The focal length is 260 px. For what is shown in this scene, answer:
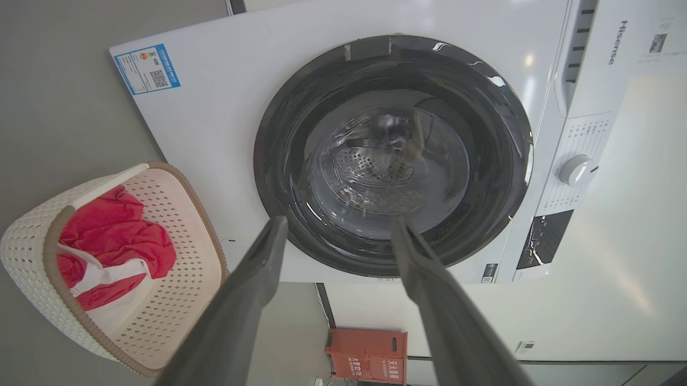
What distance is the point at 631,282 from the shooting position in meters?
1.009

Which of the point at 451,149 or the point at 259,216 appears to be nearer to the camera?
the point at 451,149

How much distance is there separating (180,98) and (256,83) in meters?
0.157

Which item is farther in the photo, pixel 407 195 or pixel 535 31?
pixel 407 195

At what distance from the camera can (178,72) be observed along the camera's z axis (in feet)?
1.430

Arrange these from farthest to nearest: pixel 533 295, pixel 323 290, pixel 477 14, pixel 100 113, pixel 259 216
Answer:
pixel 323 290, pixel 533 295, pixel 259 216, pixel 100 113, pixel 477 14

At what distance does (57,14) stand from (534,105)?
74.8 centimetres

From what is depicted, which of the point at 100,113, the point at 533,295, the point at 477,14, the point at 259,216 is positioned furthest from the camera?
the point at 533,295

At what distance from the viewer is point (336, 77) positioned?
38.0 cm

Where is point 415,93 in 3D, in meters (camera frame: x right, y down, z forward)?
(0.110, -0.138, 0.389)

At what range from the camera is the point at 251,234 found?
62.5 cm

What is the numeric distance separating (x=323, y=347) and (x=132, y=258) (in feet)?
4.491

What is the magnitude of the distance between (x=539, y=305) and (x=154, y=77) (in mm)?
1603

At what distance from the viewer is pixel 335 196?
22.03 inches

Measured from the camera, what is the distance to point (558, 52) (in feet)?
1.124

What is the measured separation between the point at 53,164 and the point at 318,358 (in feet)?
4.704

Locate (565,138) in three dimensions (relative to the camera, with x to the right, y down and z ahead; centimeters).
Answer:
(35.9, -7.6, 40.8)

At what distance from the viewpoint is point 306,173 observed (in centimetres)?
50.5

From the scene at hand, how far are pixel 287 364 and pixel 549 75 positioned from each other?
1.264 meters

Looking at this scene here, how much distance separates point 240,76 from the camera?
16.64 inches

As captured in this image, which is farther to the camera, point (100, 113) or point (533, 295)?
point (533, 295)

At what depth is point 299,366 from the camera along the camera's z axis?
1174 mm

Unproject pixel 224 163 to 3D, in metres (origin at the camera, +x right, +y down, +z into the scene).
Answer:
(-0.237, -0.045, 0.526)
